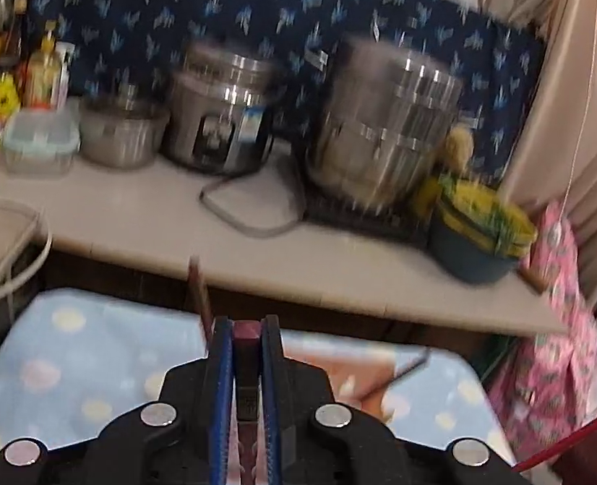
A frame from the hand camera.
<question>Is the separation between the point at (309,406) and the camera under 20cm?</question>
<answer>yes</answer>
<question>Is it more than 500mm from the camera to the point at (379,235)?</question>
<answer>yes</answer>
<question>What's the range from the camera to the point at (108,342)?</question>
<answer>51.4cm</answer>
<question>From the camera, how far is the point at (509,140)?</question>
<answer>111.8cm</answer>
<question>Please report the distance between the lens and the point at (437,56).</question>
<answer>108.7cm</answer>
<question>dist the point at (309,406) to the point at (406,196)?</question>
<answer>86.6cm</answer>
